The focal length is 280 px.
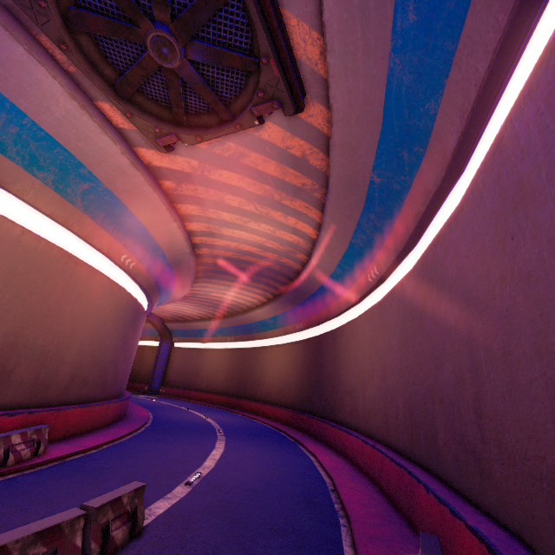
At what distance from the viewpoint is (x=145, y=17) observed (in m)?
6.66

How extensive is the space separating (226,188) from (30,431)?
1205cm

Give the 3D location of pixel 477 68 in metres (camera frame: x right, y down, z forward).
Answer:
(3.49, -3.64, 4.85)

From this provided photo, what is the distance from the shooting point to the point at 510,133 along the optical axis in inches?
176

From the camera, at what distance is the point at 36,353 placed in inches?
435

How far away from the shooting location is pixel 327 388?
20.4m

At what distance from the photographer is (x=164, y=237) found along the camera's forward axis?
16219mm

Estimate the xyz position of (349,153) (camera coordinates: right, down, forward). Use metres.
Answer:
(2.42, -4.20, 9.38)

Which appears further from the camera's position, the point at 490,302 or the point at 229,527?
the point at 229,527

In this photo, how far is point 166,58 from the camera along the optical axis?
723cm

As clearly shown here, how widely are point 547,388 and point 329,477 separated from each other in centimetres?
1013

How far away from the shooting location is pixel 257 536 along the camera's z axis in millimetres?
6348

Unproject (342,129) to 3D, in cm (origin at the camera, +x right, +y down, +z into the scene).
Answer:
(203, -465, 872)

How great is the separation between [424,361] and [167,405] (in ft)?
101

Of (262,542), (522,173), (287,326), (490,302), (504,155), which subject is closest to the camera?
(522,173)

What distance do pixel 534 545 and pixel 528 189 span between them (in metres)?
5.09

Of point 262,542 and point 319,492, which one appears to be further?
point 319,492

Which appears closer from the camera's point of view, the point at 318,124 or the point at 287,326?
the point at 318,124

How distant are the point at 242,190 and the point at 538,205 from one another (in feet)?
38.7

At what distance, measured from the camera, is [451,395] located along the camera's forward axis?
22.1ft

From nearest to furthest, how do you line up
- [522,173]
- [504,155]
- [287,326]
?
[522,173]
[504,155]
[287,326]

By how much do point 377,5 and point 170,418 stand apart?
25880mm

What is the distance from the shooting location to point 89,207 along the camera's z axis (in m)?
12.1
